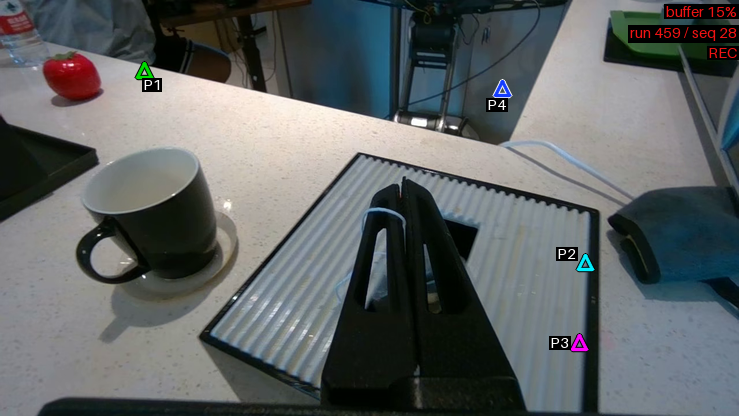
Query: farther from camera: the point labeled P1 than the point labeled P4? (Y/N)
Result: N
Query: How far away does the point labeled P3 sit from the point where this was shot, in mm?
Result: Along the camera's viewing axis, the point labeled P3 is 127mm out.
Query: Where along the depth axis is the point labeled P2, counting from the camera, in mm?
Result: The estimated depth of the point labeled P2 from the camera is 153mm.
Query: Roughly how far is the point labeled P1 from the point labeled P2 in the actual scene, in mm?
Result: The straight-line distance between the point labeled P1 and the point labeled P2 is 839mm.
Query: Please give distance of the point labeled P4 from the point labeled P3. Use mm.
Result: The distance from the point labeled P4 to the point labeled P3 is 1547mm.
